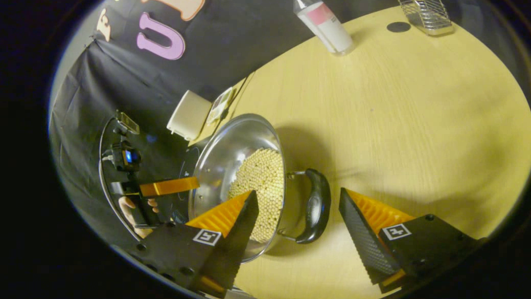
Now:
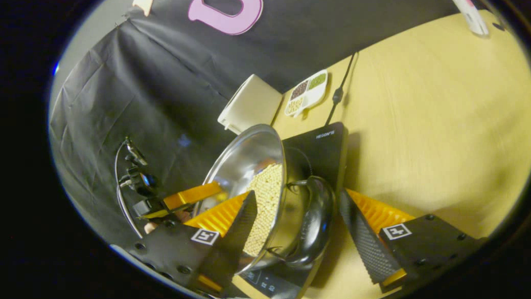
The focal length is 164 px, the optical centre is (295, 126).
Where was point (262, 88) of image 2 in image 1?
[196, 100]
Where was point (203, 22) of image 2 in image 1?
[148, 50]
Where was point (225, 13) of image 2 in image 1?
[161, 45]
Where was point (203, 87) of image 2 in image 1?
[157, 97]
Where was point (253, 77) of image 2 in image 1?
[189, 91]
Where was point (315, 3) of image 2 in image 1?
[218, 37]
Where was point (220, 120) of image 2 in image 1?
[168, 126]
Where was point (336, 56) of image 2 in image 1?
[242, 73]
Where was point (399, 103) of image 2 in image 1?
hidden
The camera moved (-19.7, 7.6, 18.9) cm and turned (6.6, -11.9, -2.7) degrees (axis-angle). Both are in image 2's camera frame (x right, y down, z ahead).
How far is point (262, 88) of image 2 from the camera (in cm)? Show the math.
In image 1: (196, 100)
Lens distortion: too large to triangulate
Estimated depth ≈ 55.1 cm
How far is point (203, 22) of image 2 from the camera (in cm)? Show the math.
In image 1: (148, 50)
Lens distortion: too large to triangulate
Estimated depth ≈ 42.0 cm
